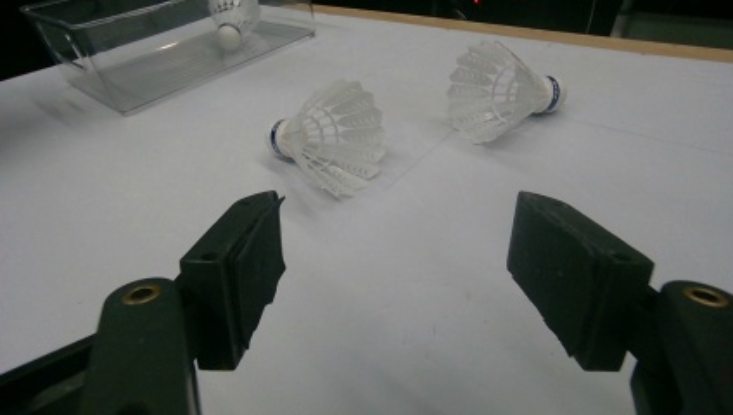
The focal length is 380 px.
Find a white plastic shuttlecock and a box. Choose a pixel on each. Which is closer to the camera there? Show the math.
White plastic shuttlecock: at (500, 92), depth ≈ 24.3 cm
Box: at (135, 49), depth ≈ 31.6 cm
Comparison: 24.3 < 31.6
Closer to the camera: white plastic shuttlecock
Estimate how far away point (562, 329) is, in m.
0.083
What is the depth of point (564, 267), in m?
0.082
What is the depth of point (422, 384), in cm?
13.4
